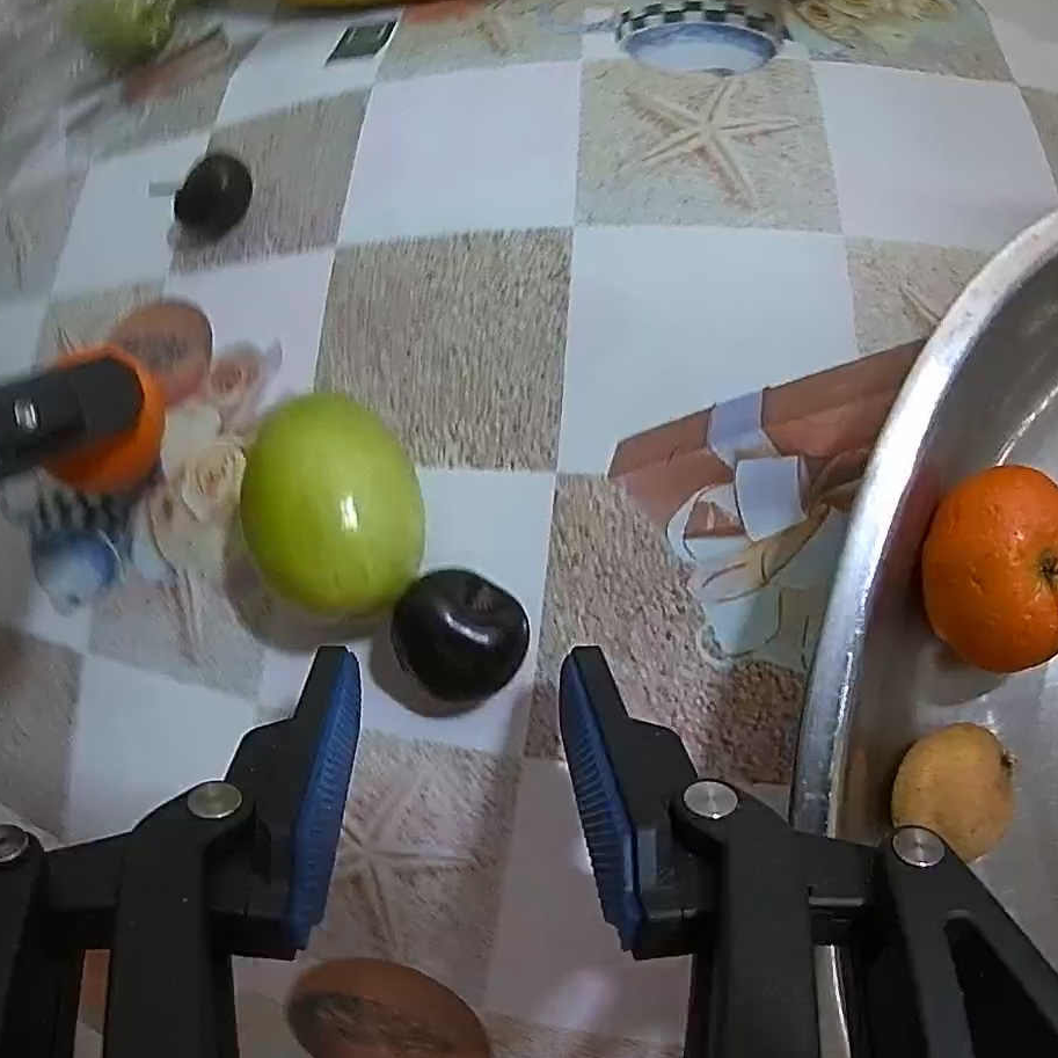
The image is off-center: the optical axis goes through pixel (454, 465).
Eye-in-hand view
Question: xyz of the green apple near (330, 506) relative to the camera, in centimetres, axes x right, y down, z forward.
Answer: (-2.3, 0.4, 13.1)

